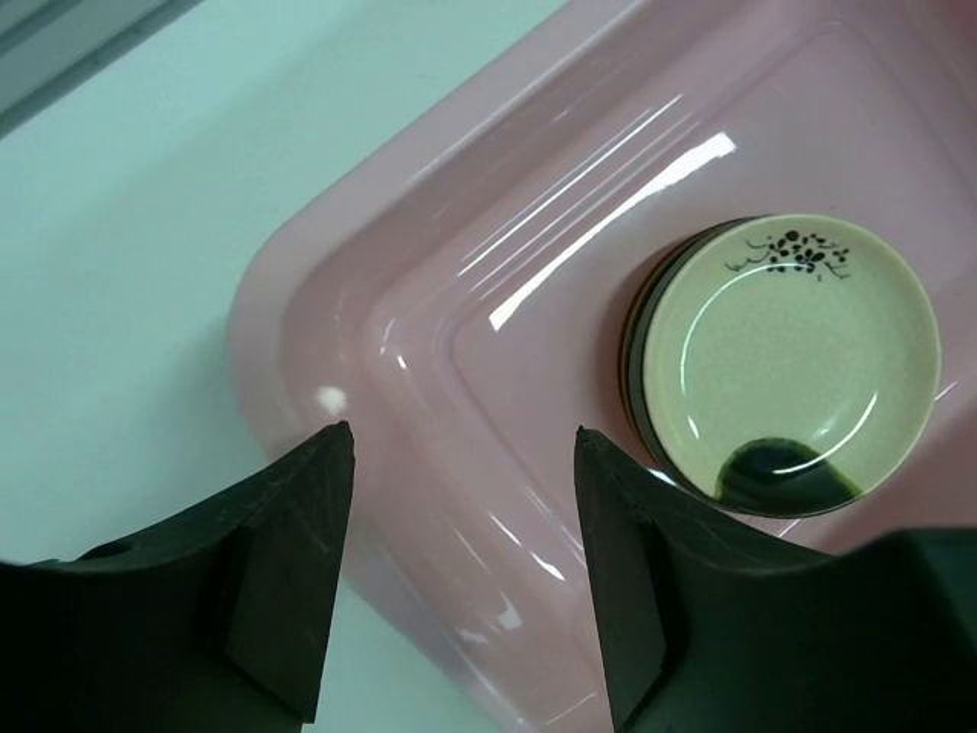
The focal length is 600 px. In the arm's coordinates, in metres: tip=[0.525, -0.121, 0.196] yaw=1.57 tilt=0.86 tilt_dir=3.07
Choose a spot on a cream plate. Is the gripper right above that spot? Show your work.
Cream plate: at (793, 356)
Going straight down, the gripper lands at: (452, 397)
Offset right in the picture ≈ 0.172 m
Offset up in the picture ≈ 0.021 m
Picture right, in the arm's axes = (cos(yaw), sin(yaw)) = (cos(1.57), sin(1.57)) = (0.001, 1.000)
Picture up, in the arm's axes = (-sin(yaw), cos(yaw)) = (-1.000, 0.001)
Move = offset right × picture right + offset up × picture up = 0.172 × (0.001, 1.000) + 0.021 × (-1.000, 0.001) = (-0.021, 0.172) m
Target = tip + move = (0.525, -0.121) + (-0.021, 0.172) = (0.504, 0.051) m
Distance to move = √((-0.021)² + 0.172²) = 0.173 m
Lined up (within 0.02 m)? 0.173 ≥ 0.02, so no
